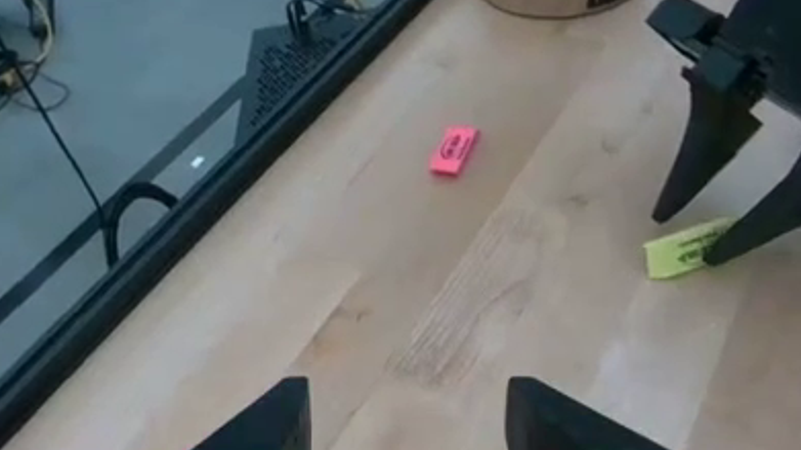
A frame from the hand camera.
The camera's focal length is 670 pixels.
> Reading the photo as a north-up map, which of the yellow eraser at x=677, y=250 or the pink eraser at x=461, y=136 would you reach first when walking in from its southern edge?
The yellow eraser.
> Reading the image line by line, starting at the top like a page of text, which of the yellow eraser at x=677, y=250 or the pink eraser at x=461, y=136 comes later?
The yellow eraser.
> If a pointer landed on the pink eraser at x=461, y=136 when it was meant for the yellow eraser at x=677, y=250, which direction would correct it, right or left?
Right.
